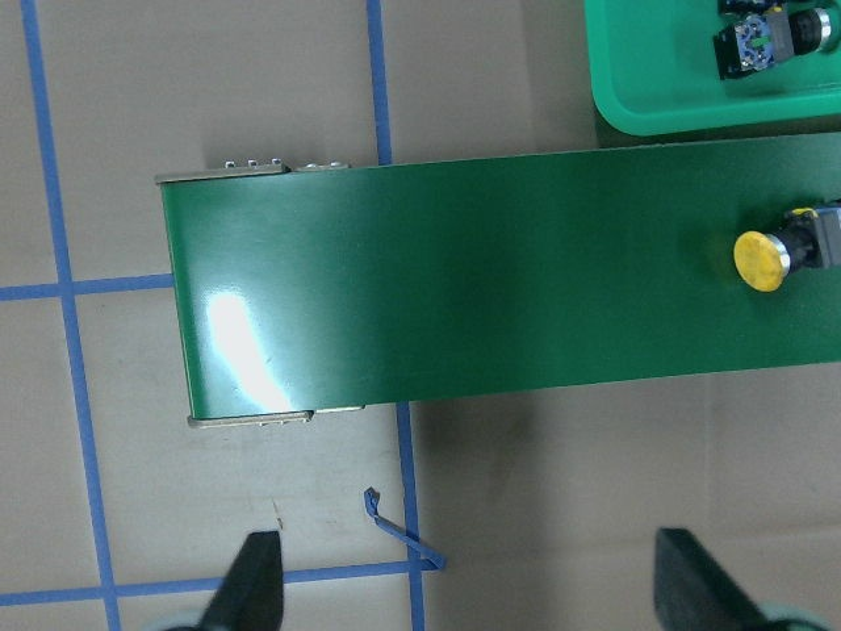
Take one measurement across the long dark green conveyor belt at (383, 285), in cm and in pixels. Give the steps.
True size: about 35.3 cm
Edge pixels: (176, 299), (732, 262)
Size in the image = sqrt((732 - 176)^2 + (299 - 262)^2) = 557 px
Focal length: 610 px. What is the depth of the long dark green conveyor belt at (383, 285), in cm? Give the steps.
Depth = focal length * true size / size in the image = 610 * 35.3 / 557 = 38.7 cm
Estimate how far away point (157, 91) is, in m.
0.431
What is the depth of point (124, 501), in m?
0.466
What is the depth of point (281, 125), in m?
0.438
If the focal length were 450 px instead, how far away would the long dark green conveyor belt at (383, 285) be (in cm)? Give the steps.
Depth = focal length * true size / size in the image = 450 * 35.3 / 557 = 28.5 cm
